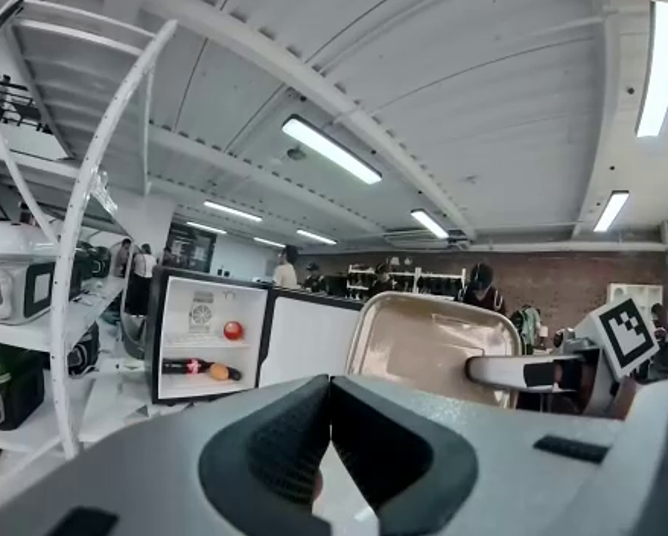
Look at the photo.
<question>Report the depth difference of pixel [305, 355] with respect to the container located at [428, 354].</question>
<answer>57.8cm behind.</answer>
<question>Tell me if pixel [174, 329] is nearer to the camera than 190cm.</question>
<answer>yes</answer>
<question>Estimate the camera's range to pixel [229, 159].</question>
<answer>291.8cm, roughly.</answer>
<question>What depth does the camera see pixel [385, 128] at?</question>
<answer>206.1cm or so.</answer>
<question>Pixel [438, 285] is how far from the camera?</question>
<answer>It's roughly 433.4cm from the lens.</answer>
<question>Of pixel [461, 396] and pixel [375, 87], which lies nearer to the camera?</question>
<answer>Pixel [461, 396], it seems.</answer>
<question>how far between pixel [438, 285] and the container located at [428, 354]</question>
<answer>It comes to 457.2cm.</answer>
